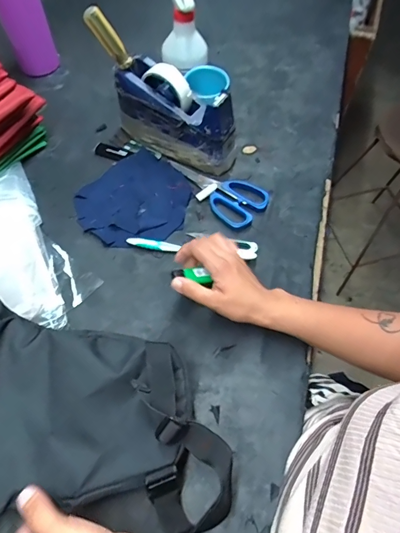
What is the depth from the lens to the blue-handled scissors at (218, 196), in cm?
57.9
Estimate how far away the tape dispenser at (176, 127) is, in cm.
58.6
